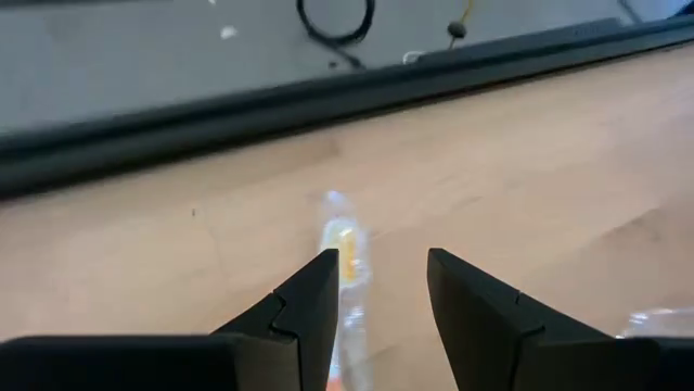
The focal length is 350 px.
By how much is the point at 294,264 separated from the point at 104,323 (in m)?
0.073

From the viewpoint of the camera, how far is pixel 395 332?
0.498 feet

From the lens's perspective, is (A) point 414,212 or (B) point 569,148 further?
(B) point 569,148

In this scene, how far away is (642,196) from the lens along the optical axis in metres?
0.219

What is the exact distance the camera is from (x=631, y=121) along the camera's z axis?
0.797ft

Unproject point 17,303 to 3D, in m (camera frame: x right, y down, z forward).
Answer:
(-0.118, 0.037, 0.124)

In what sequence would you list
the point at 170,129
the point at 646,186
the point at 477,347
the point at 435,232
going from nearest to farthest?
the point at 477,347, the point at 170,129, the point at 435,232, the point at 646,186

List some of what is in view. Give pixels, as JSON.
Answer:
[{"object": "wrapped orange toothbrush", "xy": [346, 259]}]

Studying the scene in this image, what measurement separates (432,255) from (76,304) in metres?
0.129

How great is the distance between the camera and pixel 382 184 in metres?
0.177

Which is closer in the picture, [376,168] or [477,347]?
[477,347]

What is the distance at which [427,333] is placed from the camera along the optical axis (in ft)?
0.508

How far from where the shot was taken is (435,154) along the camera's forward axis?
0.191m

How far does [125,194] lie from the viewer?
0.146 metres

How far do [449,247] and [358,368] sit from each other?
0.233ft

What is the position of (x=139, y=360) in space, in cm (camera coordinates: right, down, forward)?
(-2.2, 1.7, 3.6)

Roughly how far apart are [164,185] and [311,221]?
66 millimetres

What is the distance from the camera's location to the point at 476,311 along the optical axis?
0.074m
